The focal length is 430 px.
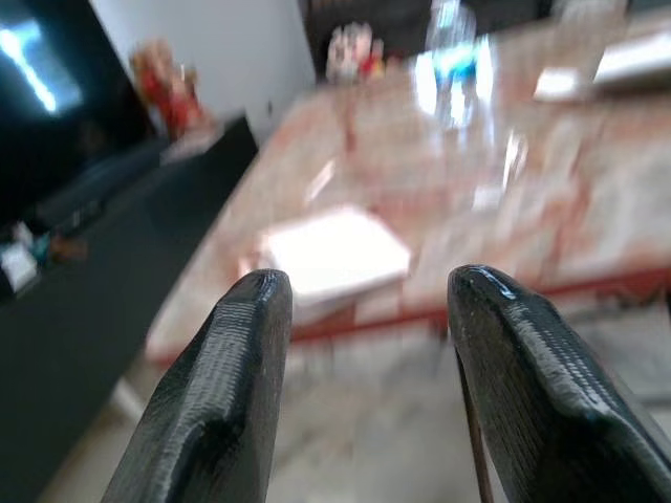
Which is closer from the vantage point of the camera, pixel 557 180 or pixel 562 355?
pixel 562 355

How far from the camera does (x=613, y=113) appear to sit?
41.2 centimetres

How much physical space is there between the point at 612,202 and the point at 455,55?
27.9 centimetres

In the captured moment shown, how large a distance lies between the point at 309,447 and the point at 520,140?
0.86 metres

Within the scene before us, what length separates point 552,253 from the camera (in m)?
0.26

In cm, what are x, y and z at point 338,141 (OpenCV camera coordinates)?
(-0.3, -15.0, 59.8)

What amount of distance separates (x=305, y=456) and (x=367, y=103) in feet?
2.57

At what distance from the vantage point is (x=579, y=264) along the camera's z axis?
242mm

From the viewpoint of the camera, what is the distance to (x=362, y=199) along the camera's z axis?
40.2cm

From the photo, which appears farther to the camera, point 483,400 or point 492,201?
point 492,201

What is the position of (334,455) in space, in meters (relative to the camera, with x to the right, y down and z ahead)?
(-0.012, 0.469, 0.965)

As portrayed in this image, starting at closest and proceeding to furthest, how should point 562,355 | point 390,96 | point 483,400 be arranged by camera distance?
point 562,355 → point 483,400 → point 390,96

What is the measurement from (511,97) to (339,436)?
2.685 ft

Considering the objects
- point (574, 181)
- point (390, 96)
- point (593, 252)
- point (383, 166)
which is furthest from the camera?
point (390, 96)

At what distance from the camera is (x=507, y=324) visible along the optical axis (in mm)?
70

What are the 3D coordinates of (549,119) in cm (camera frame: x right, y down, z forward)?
(21.9, -13.5, 44.4)

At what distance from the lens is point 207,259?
1.244 ft

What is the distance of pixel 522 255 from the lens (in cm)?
26.4

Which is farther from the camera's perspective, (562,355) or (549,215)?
(549,215)

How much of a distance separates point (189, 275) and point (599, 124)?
0.40 meters

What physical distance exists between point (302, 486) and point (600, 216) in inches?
34.36

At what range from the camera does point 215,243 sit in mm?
405

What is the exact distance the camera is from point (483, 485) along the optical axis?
2.249 ft
